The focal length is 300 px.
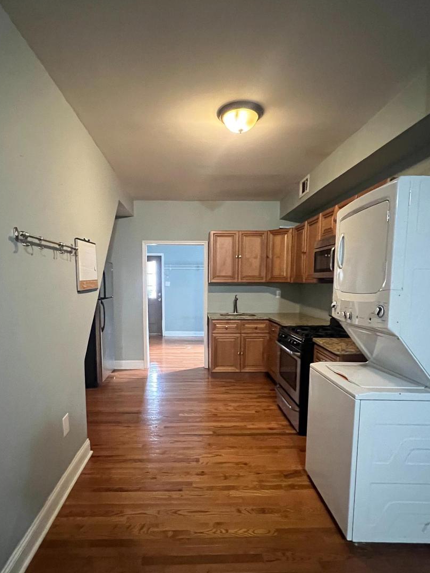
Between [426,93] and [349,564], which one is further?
[426,93]

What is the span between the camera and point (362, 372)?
186 cm

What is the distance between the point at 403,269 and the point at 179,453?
207 centimetres

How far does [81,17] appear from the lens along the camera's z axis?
4.86 feet

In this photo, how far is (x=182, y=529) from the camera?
5.23 feet

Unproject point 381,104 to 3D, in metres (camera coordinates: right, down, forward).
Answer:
(1.09, -1.18, 2.27)

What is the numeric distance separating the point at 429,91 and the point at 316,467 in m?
2.31

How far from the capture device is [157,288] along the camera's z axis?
24.6 ft

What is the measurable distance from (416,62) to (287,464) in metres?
2.65

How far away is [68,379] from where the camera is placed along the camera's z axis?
6.41 ft

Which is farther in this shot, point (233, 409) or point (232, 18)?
point (233, 409)

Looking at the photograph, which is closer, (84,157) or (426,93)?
(426,93)

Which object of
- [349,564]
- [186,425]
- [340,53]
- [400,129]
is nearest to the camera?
[349,564]

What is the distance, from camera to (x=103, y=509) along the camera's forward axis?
1717 millimetres

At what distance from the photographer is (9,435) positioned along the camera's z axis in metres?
1.27

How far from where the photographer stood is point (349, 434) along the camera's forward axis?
1570 millimetres

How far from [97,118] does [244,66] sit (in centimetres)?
113

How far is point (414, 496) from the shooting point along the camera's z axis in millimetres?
1561

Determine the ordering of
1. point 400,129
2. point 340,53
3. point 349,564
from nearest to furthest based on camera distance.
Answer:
1. point 349,564
2. point 340,53
3. point 400,129

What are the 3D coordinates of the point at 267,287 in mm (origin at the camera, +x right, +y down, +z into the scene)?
(822, 65, 5062)

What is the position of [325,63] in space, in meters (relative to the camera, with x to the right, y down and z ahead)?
(0.58, -1.18, 1.84)

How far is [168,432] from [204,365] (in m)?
2.31

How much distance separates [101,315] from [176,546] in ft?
10.8
